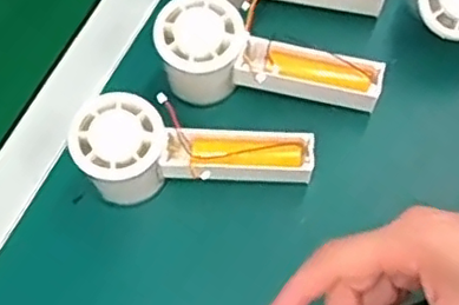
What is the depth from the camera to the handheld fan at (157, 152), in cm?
44.7
